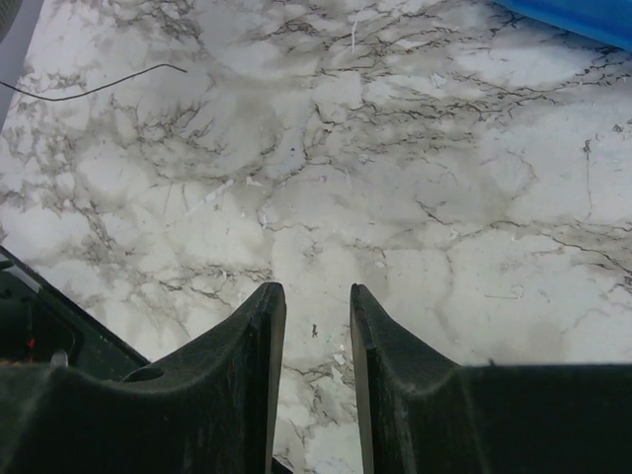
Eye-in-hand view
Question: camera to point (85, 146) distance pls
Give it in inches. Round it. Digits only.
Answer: 19

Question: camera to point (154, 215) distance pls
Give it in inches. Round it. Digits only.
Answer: 16

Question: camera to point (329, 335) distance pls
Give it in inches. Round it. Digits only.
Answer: 11

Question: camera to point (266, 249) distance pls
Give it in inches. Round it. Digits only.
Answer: 13

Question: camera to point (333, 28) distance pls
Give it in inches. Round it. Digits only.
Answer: 13

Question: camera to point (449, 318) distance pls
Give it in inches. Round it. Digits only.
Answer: 10

